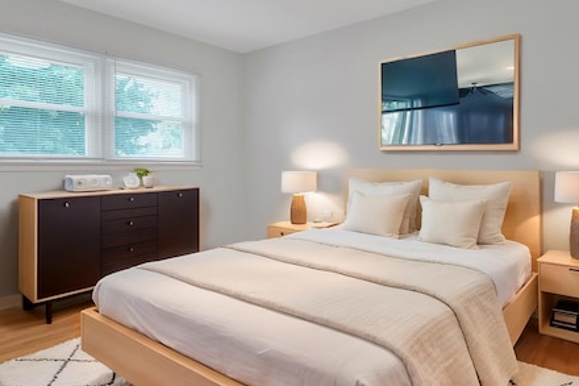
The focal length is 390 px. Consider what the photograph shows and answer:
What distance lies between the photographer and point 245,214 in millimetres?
5032

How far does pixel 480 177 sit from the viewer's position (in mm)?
2938

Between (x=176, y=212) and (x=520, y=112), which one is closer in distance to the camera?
(x=520, y=112)

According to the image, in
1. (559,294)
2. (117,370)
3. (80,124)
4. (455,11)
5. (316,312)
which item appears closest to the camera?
(316,312)

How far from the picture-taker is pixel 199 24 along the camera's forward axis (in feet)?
12.9

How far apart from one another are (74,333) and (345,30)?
3417mm

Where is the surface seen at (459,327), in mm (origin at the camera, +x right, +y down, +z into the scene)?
(679, 530, 1516)

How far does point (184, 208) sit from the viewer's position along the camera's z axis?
3.97m

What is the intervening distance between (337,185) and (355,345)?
2.80 m

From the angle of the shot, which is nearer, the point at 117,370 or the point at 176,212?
the point at 117,370

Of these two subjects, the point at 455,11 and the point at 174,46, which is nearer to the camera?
the point at 455,11

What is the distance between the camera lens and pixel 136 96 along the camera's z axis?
13.4 ft

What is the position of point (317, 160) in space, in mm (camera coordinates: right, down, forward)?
(319, -360, 4184)

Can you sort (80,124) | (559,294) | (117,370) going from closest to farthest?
(117,370) < (559,294) < (80,124)

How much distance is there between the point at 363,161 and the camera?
3.77 m

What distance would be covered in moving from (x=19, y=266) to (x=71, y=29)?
2.02 meters

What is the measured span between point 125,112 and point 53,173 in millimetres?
870

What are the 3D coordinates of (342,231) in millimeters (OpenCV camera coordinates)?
(445, 306, 3172)

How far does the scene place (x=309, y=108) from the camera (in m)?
4.21

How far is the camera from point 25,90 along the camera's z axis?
3.38m

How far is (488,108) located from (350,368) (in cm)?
251

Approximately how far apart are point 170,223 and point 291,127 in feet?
5.37

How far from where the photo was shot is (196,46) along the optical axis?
4.46m
